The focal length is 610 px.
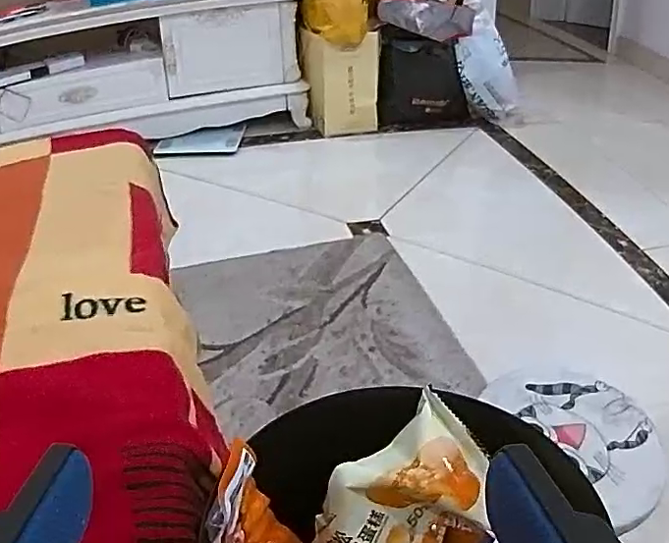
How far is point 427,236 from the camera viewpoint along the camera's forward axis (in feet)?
4.53

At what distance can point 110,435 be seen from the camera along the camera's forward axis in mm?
276

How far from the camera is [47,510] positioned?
86mm

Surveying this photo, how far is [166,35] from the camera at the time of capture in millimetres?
1629

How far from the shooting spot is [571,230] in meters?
1.42

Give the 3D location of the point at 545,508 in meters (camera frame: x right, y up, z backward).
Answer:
(0.035, -0.038, -0.090)

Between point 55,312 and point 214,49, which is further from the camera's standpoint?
point 214,49

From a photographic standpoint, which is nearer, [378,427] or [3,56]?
[378,427]

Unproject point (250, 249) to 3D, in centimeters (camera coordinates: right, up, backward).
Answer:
(-18.5, 4.8, -132.8)

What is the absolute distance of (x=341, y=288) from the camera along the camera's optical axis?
1.22m

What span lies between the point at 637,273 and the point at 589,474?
79.1 centimetres

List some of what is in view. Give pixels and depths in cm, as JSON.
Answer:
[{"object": "black bin", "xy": [342, 405], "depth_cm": 32.3}, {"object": "round cat cushion", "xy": [589, 434], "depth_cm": 68.5}, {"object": "yellow-white snack packet", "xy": [403, 492], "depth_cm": 30.0}, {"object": "orange wrapper", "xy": [255, 542], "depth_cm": 29.5}, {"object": "white TV cabinet", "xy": [65, 96], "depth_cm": 163.7}]

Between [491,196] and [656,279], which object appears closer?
[656,279]

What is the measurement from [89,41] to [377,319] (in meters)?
1.36

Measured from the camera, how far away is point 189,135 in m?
1.81

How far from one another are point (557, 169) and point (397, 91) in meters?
0.56

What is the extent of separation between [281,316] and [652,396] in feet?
2.32

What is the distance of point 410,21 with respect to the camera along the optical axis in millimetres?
1794
